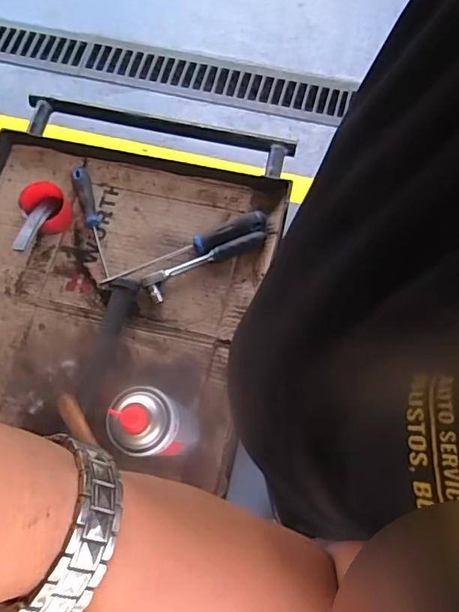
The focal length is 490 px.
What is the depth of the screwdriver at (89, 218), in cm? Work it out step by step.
Opposite edges: (77, 166), (106, 278)
True size parallel to the image plane ≈ 17.3 cm
Size in the image = √((106 − 77)² + (278 − 166)²) = 116 px
Distance from the camera = focal length × true size / size in the image = 490 × 17.3 / 116 = 73.1 cm
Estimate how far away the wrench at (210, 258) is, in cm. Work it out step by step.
Opposite edges: (150, 296), (265, 231)
True size parallel to the image plane ≈ 19.2 cm
Size in the image = √((265 − 150)² + (296 − 231)²) = 132 px
Distance from the camera = focal length × true size / size in the image = 490 × 19.2 / 132 = 71.3 cm
